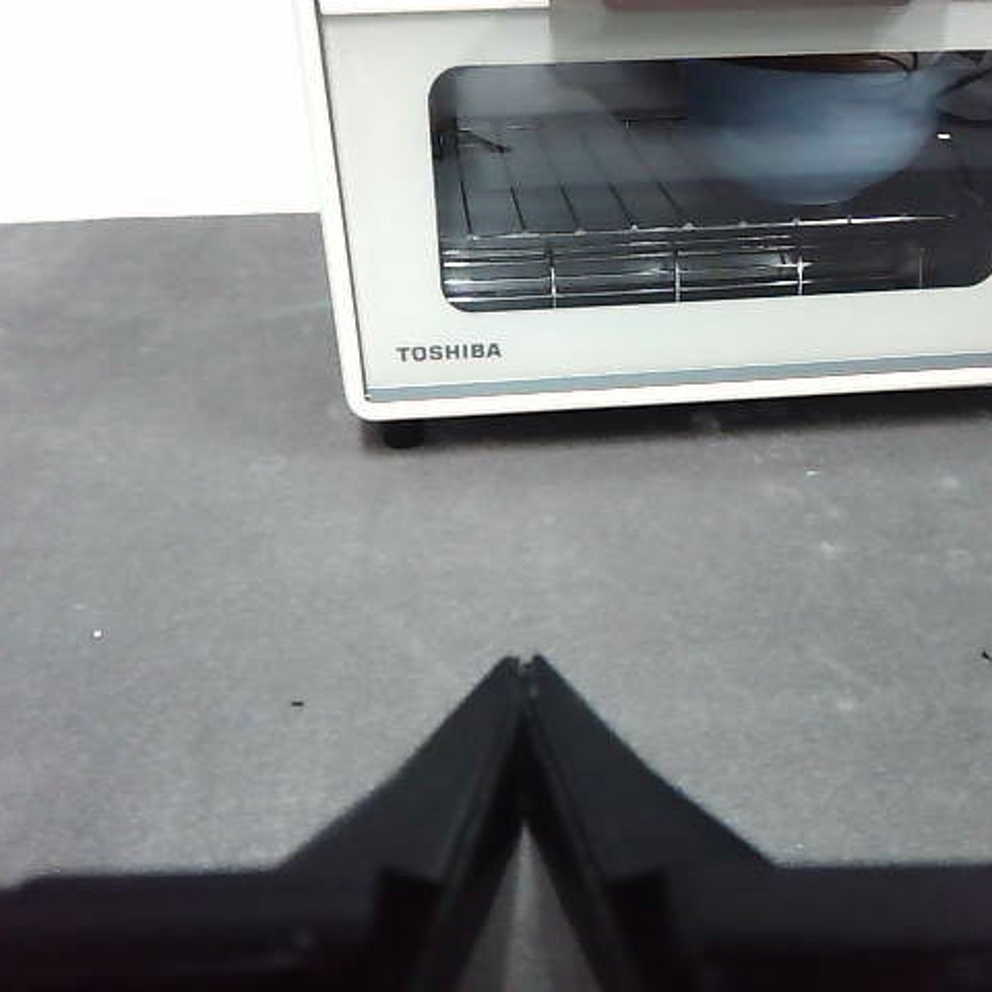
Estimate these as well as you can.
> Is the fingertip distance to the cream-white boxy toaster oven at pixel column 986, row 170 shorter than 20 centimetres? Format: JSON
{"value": false}
